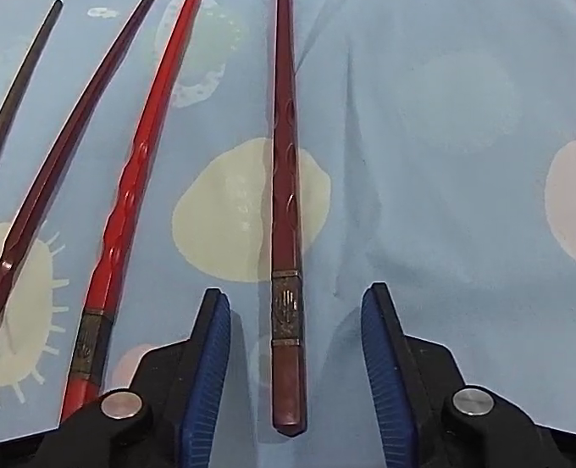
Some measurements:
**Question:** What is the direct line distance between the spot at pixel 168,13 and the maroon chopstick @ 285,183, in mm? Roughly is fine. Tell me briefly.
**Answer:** ~111 mm

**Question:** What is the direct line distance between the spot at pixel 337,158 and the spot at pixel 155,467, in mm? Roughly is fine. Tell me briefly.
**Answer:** ~107 mm

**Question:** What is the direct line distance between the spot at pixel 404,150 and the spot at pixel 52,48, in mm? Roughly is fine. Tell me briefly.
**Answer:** ~167 mm

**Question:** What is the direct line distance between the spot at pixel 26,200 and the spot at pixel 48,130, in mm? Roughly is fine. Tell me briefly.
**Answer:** ~33 mm

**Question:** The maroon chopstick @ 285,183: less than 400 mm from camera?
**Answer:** yep

